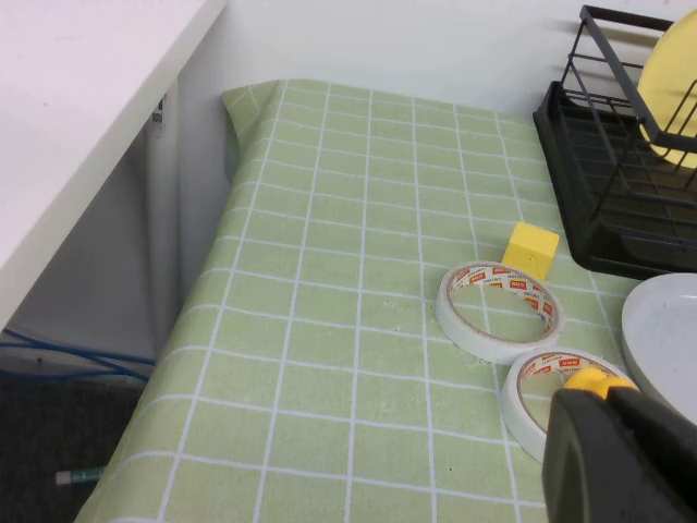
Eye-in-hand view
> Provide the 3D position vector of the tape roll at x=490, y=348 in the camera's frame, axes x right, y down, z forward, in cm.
(10.1, 5.4, 45.8)
